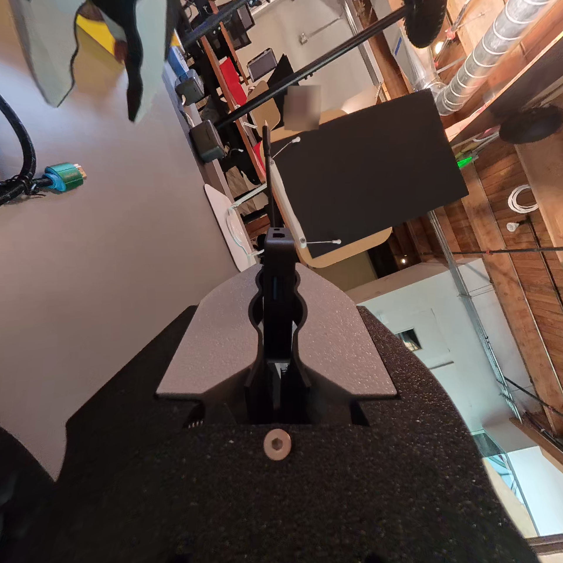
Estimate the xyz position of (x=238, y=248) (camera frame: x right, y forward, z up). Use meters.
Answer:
(-0.108, 0.593, 0.083)

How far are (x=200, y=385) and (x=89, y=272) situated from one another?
0.665 feet

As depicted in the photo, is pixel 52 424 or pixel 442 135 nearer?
pixel 52 424

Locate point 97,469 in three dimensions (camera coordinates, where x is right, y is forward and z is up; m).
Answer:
(-0.038, 0.049, -0.039)

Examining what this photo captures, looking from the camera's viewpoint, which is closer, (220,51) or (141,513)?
(141,513)

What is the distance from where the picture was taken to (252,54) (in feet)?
14.765

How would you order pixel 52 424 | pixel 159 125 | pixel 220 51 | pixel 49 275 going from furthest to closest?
1. pixel 220 51
2. pixel 159 125
3. pixel 49 275
4. pixel 52 424

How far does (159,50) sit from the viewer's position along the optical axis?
0.626ft

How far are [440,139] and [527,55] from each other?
322.6 centimetres

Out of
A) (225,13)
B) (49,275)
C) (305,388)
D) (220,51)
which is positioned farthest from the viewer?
(220,51)

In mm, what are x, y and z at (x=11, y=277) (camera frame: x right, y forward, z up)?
(-175, 153, 2)

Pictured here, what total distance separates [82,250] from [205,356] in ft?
0.673

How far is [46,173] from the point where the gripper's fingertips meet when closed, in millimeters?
212

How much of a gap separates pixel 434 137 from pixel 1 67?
74.9 cm

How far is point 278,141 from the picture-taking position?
549 millimetres

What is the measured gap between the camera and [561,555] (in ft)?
8.749

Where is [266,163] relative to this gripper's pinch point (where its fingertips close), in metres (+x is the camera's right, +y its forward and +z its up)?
(-0.013, 0.092, 0.110)

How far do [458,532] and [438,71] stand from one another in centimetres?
415.0

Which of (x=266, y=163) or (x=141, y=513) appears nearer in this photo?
(x=141, y=513)

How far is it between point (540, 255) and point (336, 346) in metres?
4.521

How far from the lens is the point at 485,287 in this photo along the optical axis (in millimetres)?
4241

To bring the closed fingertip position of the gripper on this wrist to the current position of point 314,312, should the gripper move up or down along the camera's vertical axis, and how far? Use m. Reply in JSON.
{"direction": "down", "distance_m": 0.020}

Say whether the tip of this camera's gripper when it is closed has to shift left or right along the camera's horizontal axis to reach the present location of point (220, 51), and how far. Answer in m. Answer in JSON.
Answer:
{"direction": "left", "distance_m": 0.545}

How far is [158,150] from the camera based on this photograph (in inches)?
15.87

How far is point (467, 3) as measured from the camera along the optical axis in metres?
2.141

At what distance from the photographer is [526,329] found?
3.671 m

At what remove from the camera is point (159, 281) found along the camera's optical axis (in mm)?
282
